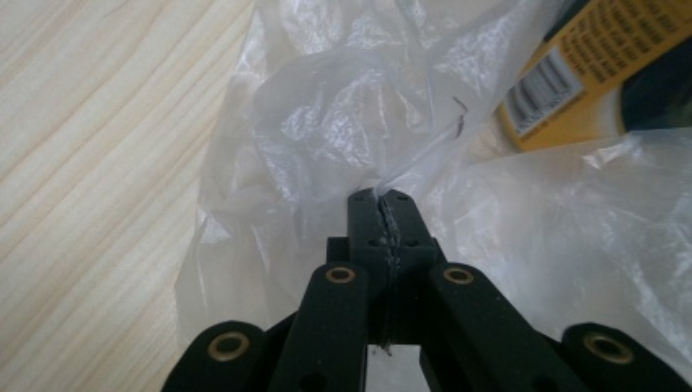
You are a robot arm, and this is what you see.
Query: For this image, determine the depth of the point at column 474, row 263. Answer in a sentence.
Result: From where the picture was taken, the point at column 474, row 263 is about 0.116 meters away.
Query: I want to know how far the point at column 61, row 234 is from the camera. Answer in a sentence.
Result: The photo places the point at column 61, row 234 at a depth of 0.136 meters.
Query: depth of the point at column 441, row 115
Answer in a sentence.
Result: The point at column 441, row 115 has a depth from the camera of 0.128 meters.
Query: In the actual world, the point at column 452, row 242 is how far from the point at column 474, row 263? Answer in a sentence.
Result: The point at column 452, row 242 and the point at column 474, row 263 are 0.009 meters apart.
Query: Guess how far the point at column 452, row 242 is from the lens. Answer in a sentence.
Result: In camera coordinates, the point at column 452, row 242 has a depth of 0.118 meters.
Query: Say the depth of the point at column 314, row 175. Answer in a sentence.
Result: From where the picture was taken, the point at column 314, row 175 is about 0.123 meters away.
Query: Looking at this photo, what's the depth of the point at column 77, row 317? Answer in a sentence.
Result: The camera sees the point at column 77, row 317 at a depth of 0.130 meters.
